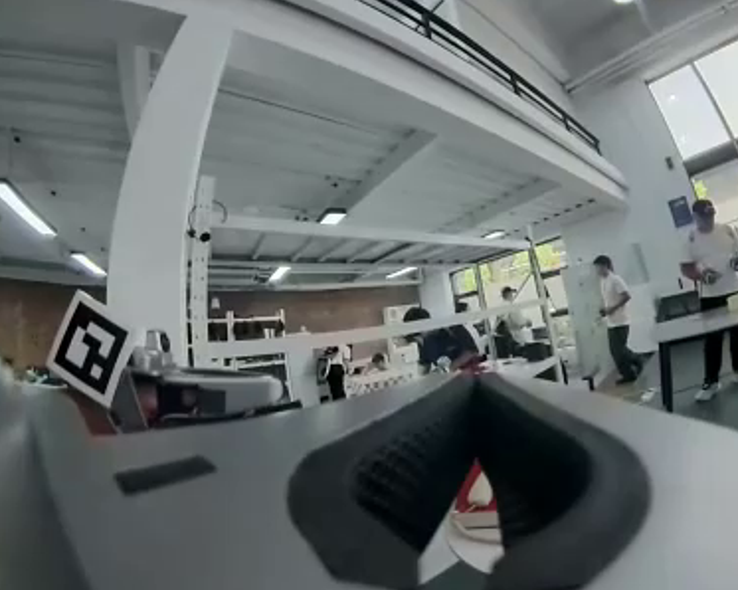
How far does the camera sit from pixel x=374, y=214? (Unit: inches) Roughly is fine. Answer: 153 inches
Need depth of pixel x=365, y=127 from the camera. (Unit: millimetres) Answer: 2110 millimetres
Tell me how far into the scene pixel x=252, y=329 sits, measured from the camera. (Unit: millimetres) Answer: 5828 millimetres
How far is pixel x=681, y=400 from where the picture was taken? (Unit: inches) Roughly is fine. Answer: 63 inches
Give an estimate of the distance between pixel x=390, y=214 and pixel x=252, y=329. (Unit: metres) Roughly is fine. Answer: 3.51 metres
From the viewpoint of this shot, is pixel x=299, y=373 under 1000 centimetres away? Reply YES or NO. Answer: YES
